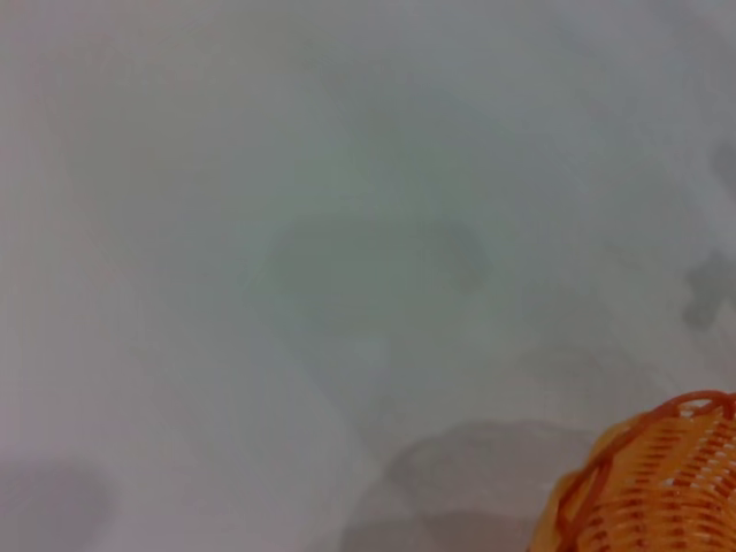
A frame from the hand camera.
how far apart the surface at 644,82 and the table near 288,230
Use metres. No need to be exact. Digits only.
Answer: 0.31
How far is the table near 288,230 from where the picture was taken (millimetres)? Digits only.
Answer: 312
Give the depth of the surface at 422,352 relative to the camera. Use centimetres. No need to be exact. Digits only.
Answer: 31
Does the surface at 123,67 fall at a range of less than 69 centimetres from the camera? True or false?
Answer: true
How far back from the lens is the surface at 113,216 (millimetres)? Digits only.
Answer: 283
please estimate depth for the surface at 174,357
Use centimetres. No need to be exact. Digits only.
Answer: 26
